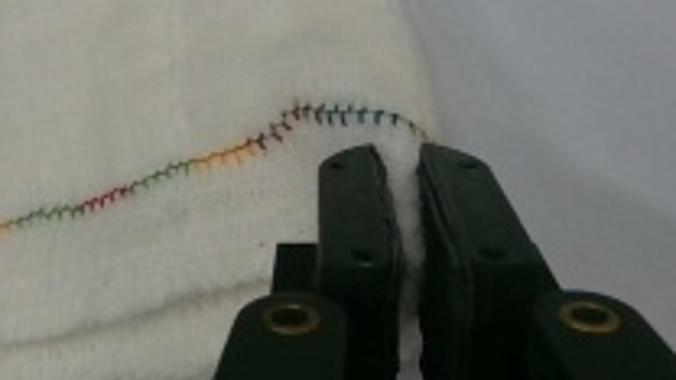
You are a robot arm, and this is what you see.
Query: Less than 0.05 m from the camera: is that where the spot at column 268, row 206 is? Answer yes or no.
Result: no
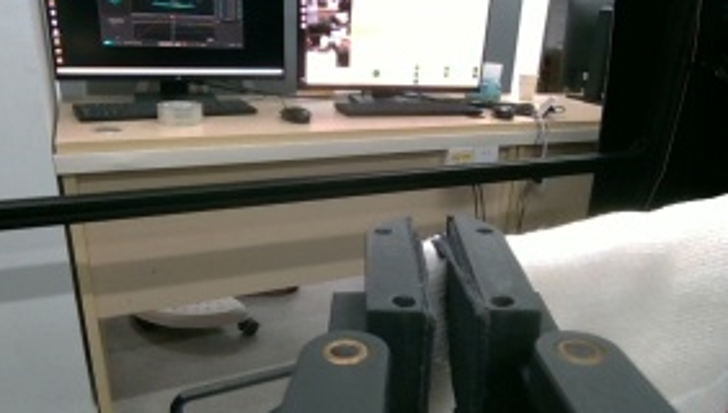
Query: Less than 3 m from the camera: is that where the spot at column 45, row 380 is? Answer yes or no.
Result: yes
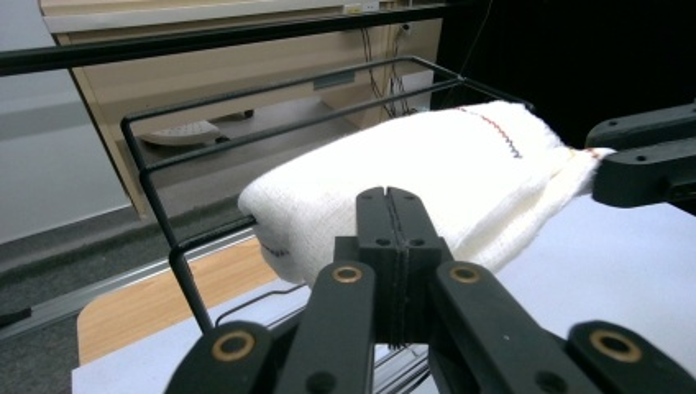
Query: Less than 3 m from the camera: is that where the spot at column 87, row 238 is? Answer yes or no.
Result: yes
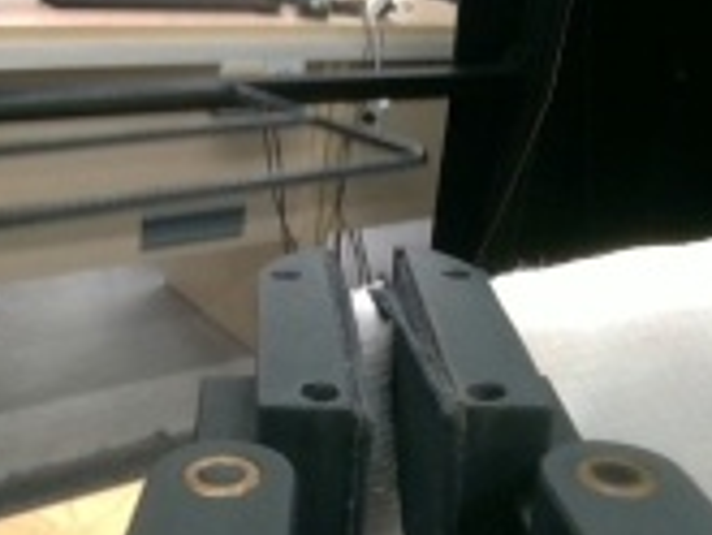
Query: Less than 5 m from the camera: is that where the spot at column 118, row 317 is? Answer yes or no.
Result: yes
